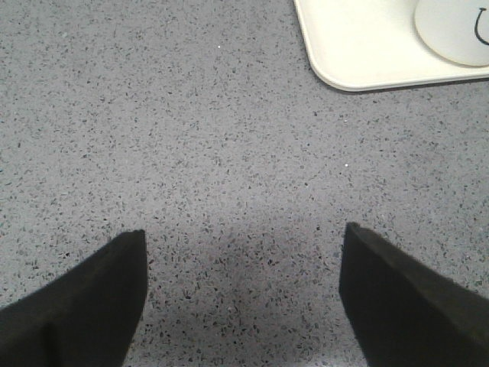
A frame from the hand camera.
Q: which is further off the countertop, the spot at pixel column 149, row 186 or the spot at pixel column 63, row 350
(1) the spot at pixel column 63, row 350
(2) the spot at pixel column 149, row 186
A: (1) the spot at pixel column 63, row 350
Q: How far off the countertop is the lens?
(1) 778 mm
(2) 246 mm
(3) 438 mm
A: (2) 246 mm
